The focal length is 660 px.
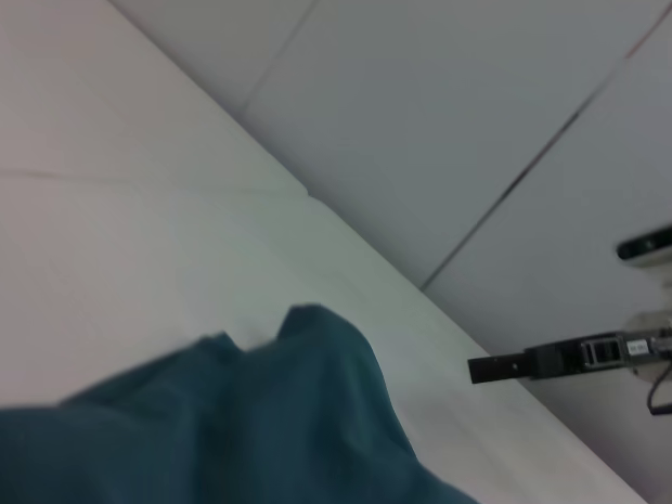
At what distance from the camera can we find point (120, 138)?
652mm

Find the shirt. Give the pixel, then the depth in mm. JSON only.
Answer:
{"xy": [263, 424], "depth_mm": 342}

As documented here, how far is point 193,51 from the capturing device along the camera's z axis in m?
1.032

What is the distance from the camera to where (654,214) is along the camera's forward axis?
0.794 m

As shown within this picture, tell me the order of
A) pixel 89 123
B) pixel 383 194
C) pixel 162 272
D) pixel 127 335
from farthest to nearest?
1. pixel 383 194
2. pixel 89 123
3. pixel 162 272
4. pixel 127 335

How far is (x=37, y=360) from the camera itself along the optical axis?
34.4 centimetres

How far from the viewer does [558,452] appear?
72.4 cm

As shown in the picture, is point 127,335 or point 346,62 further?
point 346,62

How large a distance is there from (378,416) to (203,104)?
0.670m

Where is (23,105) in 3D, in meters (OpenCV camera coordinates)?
(-0.271, -0.127, 0.575)

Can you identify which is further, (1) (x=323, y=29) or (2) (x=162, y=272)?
(1) (x=323, y=29)

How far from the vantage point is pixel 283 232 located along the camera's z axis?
0.726 meters

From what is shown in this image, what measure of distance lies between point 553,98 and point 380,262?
296mm

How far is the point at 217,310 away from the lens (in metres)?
0.499

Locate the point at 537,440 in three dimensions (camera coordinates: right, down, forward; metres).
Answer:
(0.214, 0.201, 0.710)

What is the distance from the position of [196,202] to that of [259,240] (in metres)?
0.073

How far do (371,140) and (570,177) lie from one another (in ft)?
0.882

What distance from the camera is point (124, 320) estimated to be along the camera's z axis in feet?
1.371
